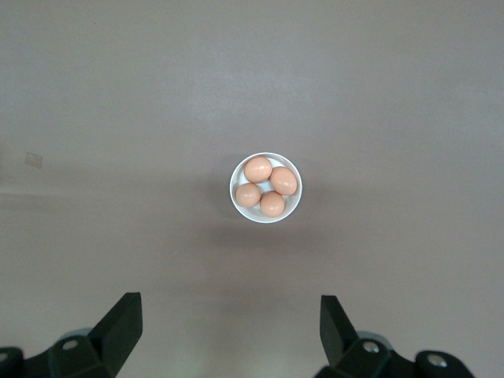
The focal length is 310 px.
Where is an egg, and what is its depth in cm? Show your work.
Location: (257, 169)
Edges: (244, 170), (272, 170)
Apparent size = 272 − 244 = 28 px
Physical size ≈ 4.5 cm
Distance = focal length × physical size ÷ apparent size = 310 × 4.5 ÷ 28 = 49.8 cm
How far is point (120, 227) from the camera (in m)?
0.569
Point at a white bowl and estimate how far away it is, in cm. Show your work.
Location: (254, 214)
Edges: (230, 187), (302, 187)
Apparent size = 302 − 230 = 72 px
Physical size ≈ 12.0 cm
Distance = focal length × physical size ÷ apparent size = 310 × 12.0 ÷ 72 = 51.7 cm
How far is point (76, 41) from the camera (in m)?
0.503
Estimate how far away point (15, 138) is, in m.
0.536
